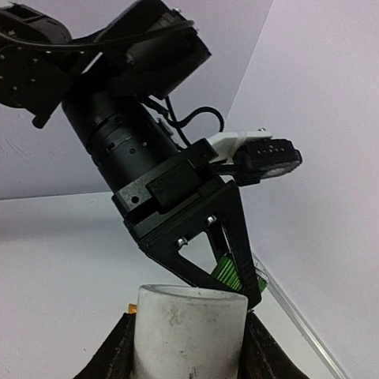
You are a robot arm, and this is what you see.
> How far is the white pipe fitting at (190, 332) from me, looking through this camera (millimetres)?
Roughly 64 mm.
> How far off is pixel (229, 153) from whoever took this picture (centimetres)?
Estimated at 20.1 cm.
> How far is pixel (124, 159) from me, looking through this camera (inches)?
It's about 6.7 in away.
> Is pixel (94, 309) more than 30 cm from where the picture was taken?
Yes.
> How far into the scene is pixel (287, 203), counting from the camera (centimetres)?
I'd estimate 53.9 cm.
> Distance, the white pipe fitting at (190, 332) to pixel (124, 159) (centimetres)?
Approximately 12.6 cm.
